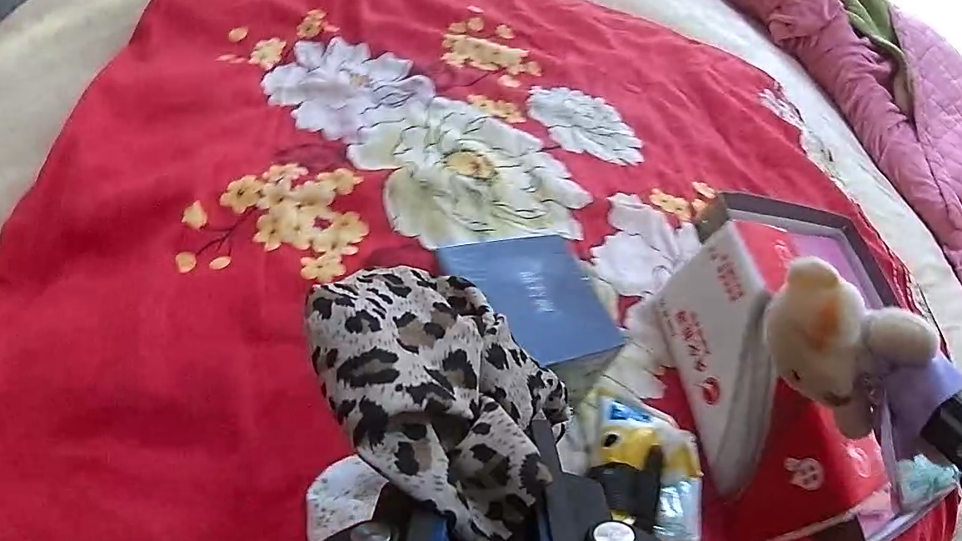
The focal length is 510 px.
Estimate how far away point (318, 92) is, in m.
0.375
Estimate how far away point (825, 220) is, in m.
0.454
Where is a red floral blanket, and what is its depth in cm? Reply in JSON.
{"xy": [293, 122], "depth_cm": 34.9}
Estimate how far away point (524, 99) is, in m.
0.436
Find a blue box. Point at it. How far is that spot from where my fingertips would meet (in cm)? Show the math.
Where the fingertips would meet: at (494, 437), depth ≈ 13.1 cm
Blue box: at (534, 280), depth ≈ 24.6 cm
Forward = object depth - fingertip depth = 24.6 - 13.1 = 11.5 cm
Right of the fingertips ≈ 1.9 cm
Down from the fingertips ≈ -4.6 cm
Distance = sqrt(forward^2 + right^2 + down^2) = sqrt(11.5^2 + 1.9^2 + (-4.6)^2) = 12.5 cm
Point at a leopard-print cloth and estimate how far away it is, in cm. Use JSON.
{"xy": [427, 382], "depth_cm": 9.3}
